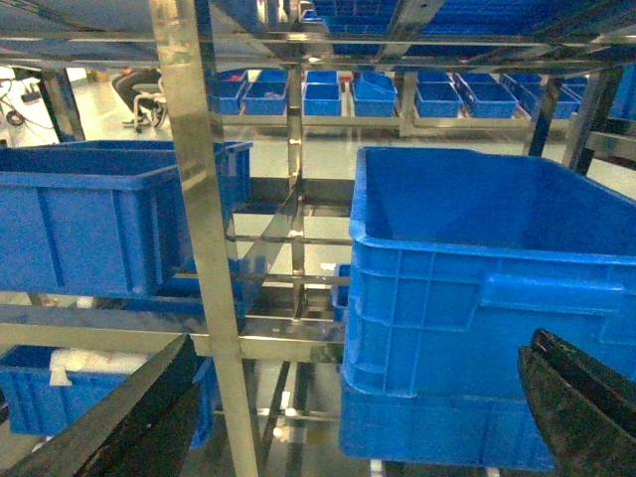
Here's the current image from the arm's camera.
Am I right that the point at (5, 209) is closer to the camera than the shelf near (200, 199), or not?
no
